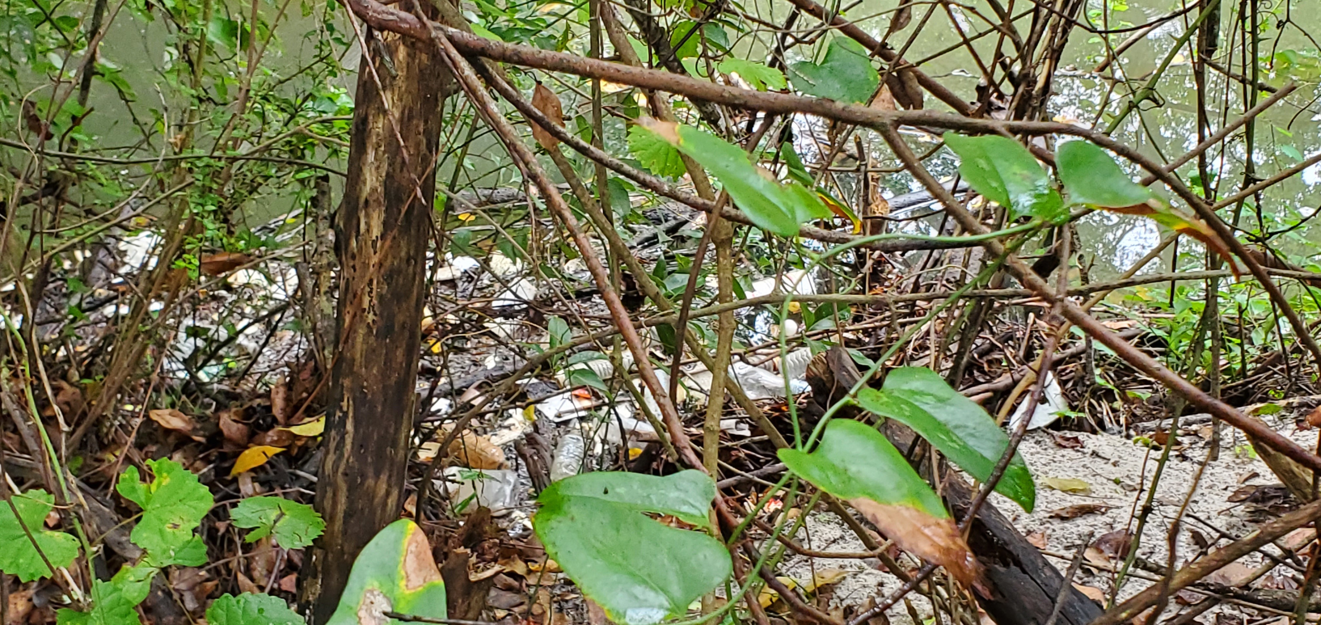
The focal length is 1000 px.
1. Distance of pixel (1008, 177) from the lens?
A) 686 millimeters
B) 1001 millimeters
C) 471 millimeters
C
2. Camera-to-wet leaf near (885, 493) range?
A) 635 millimeters
B) 977 millimeters
C) 413 millimeters
D) 269 millimeters
C
3. What's the spatial distance between pixel (871, 483) and the wet leaf near (885, 493)?
7 millimeters
